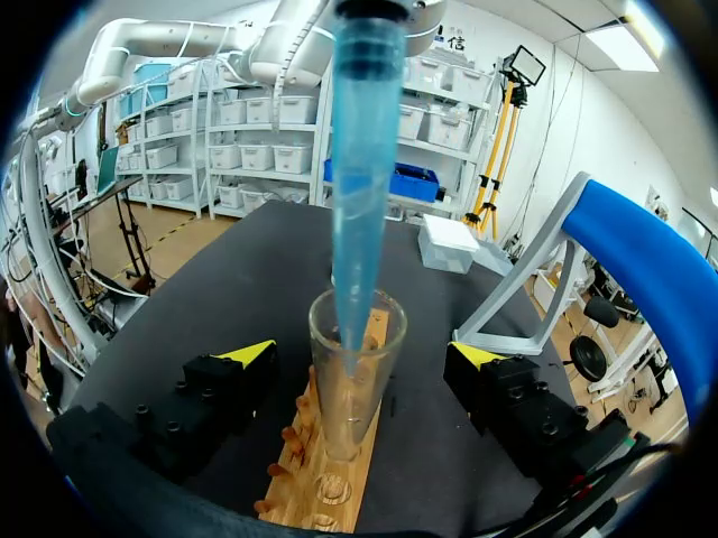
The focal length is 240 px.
### How far does pixel column 470, row 323 lie from the point of view of this shot?
0.28 m.

### Tell me the distance between the camera and pixel column 260, row 435.
0.17 m.

### Tell which is farther away: pixel column 461, row 433 or pixel column 517, row 112.
Pixel column 517, row 112.

### Which is closest to the camera between pixel column 522, row 188 and pixel column 246, row 318?
Pixel column 246, row 318.

### Taking depth into account, what's the distance between pixel column 260, row 435 and pixel column 558, row 349?
1.97 m.

### Quick one: depth of pixel column 558, row 349?
1.25 m.

### Say how far pixel column 470, row 323 is from pixel column 461, row 433.
0.14 m.

### I want to know how far pixel column 517, row 112 is from pixel column 246, row 318.
2.16 m.

